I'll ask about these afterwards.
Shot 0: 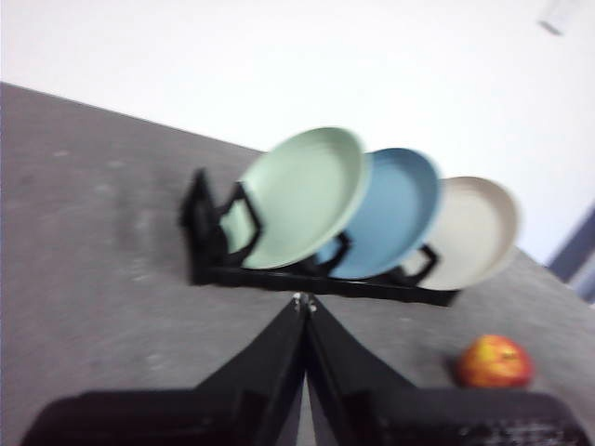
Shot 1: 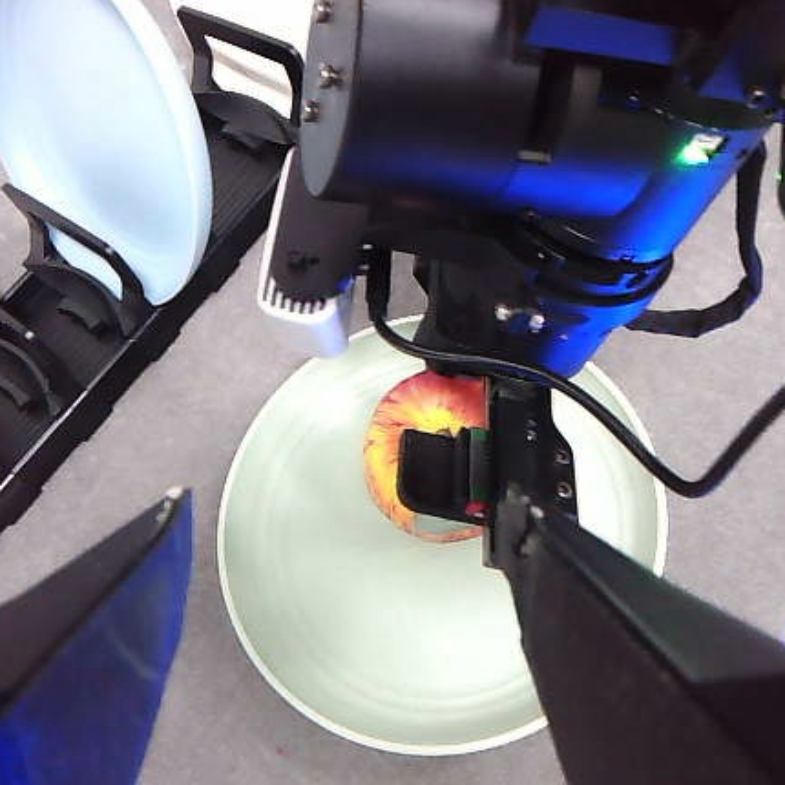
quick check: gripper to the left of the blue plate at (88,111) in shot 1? No.
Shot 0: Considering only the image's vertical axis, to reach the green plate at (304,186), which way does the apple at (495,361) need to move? up
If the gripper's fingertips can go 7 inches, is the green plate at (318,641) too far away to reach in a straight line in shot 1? Yes.
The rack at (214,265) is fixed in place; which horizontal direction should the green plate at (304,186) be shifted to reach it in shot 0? left
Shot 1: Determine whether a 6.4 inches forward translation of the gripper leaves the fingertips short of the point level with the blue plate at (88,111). Yes.
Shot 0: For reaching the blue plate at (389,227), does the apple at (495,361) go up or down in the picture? up
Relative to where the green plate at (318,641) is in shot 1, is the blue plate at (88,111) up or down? up
